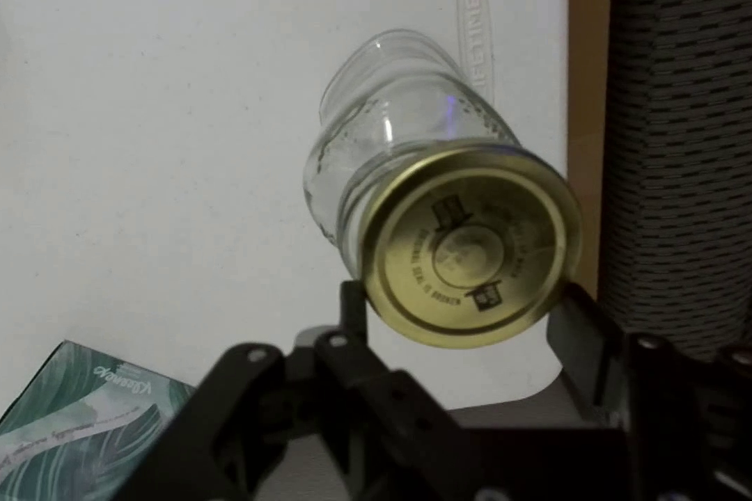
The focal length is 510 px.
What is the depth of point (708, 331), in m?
0.483
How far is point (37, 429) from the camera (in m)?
0.344
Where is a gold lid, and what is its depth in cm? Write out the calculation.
Position in the image: (470, 225)
Opposite edges: (361, 244), (580, 244)
Span in pixels = 580 - 361 = 219 px
Actual span ~ 6.4 cm
Distance = focal length * actual span / span in pixels = 510 * 6.4 / 219 = 14.9 cm
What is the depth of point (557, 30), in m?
0.301
